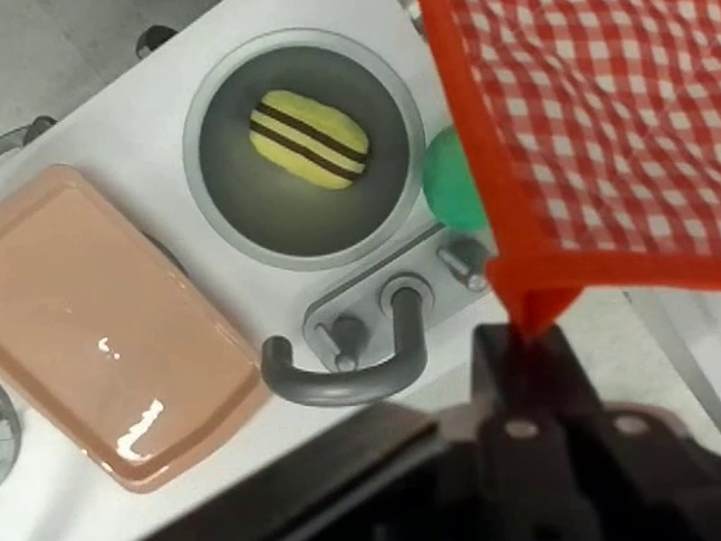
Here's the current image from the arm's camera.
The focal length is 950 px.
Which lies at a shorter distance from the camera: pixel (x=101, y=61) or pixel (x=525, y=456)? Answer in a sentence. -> Between pixel (x=101, y=61) and pixel (x=525, y=456), the one closer to the camera is pixel (x=525, y=456).
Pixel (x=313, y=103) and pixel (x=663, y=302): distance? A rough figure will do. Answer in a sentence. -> Between pixel (x=313, y=103) and pixel (x=663, y=302), the distance is 0.41m.
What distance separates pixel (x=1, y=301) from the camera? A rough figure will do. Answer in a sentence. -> Pixel (x=1, y=301) has a depth from the camera of 0.66m.
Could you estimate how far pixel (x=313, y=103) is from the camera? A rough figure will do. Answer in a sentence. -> From the lens, pixel (x=313, y=103) is about 0.65m away.
